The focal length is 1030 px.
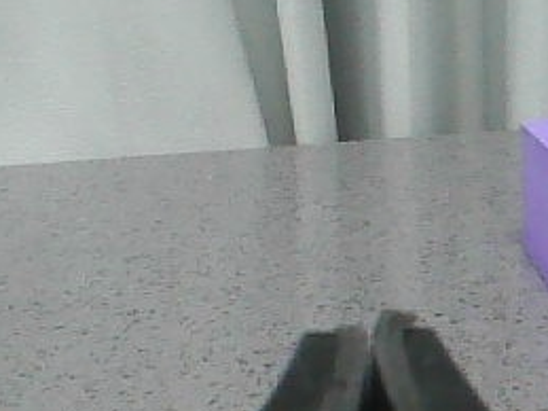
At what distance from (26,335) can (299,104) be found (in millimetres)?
294

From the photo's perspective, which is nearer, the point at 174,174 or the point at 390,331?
the point at 390,331

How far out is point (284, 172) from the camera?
62.0cm

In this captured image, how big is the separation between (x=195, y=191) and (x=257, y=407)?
258 millimetres

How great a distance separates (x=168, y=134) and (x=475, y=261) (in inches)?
11.06

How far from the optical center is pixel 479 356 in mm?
372

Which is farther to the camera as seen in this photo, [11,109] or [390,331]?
[11,109]

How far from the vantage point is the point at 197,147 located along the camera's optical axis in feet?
2.239

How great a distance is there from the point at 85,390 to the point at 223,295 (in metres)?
0.088

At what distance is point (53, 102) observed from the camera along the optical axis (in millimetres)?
679

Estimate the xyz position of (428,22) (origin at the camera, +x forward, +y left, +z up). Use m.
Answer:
(0.662, -0.100, 0.119)

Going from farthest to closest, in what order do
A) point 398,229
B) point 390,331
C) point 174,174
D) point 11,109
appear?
point 11,109
point 174,174
point 398,229
point 390,331

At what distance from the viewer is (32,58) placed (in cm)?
67.1

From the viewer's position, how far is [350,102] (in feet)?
2.274

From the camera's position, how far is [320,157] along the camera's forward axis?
0.644 meters

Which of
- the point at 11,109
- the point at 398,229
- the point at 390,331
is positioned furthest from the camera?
the point at 11,109

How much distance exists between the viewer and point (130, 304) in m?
0.450

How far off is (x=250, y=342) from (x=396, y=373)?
30.4cm

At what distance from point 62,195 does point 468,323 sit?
293 millimetres

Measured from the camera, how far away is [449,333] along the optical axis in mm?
393

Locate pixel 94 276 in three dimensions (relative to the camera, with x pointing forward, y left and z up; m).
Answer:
(0.486, 0.082, -0.032)

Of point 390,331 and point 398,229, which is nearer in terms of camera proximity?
point 390,331

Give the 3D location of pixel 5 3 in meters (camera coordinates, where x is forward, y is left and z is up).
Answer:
(0.661, 0.166, 0.126)
